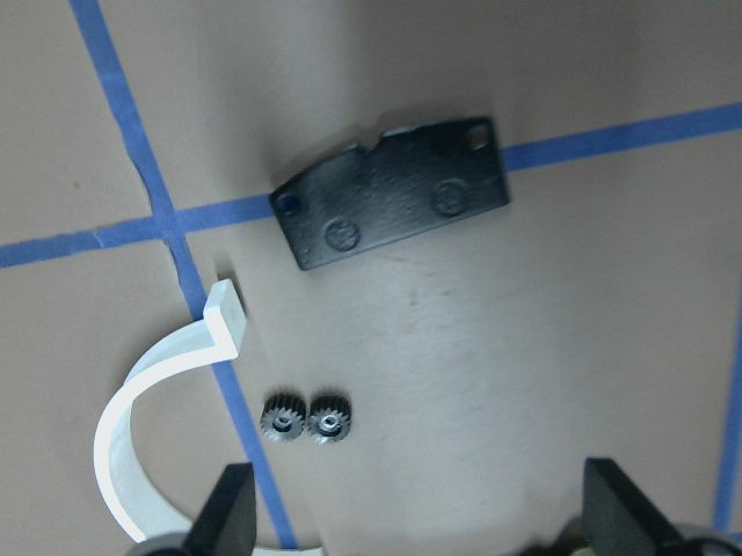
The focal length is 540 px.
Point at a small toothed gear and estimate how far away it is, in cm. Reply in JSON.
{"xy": [284, 411], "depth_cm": 25.4}
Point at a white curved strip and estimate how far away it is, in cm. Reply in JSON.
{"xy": [210, 341], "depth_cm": 22.8}
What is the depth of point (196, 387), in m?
0.262
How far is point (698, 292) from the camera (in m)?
0.236
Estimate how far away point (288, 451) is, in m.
0.279
